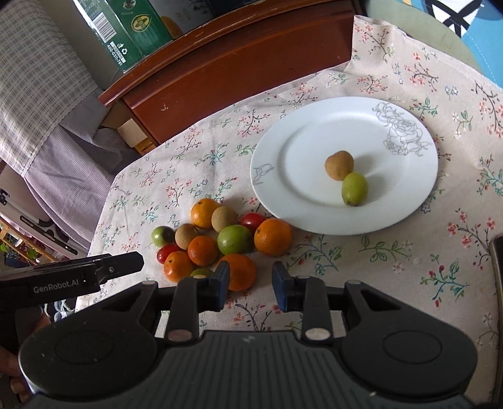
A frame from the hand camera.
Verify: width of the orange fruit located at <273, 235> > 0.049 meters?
Nope.
